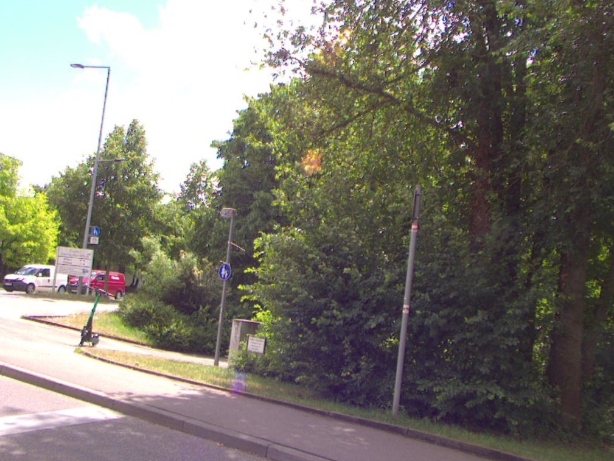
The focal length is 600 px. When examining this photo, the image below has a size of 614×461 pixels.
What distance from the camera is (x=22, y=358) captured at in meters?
8.05

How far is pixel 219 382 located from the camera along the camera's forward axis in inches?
345

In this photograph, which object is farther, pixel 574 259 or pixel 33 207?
pixel 33 207

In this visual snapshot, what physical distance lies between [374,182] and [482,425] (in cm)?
700

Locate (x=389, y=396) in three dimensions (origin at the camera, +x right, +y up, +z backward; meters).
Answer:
(1.17, -2.30, -8.60)

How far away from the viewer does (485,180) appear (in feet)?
34.3

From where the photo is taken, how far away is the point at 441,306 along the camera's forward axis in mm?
8808

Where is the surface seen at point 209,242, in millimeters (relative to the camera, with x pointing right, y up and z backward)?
(-4560, -516, -27663)

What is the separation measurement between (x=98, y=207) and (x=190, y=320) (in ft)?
30.2

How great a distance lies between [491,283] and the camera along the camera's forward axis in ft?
28.6

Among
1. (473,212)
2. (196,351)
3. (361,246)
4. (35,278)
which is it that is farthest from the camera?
(35,278)

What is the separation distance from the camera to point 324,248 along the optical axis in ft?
31.0

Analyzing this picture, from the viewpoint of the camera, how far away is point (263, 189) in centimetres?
2504

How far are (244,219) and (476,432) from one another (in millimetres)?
17404

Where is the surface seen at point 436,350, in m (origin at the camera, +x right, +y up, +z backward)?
(1.87, -1.69, -8.88)

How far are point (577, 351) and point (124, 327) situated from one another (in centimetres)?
1428

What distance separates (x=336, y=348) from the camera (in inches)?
347

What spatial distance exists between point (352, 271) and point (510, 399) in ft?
8.59

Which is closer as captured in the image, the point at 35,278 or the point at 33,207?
the point at 35,278

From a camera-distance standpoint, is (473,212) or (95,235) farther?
(95,235)

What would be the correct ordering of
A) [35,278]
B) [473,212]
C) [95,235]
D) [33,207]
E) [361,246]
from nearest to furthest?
[361,246] → [473,212] → [95,235] → [35,278] → [33,207]

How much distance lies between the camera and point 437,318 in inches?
320

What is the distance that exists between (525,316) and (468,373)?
55.7 inches
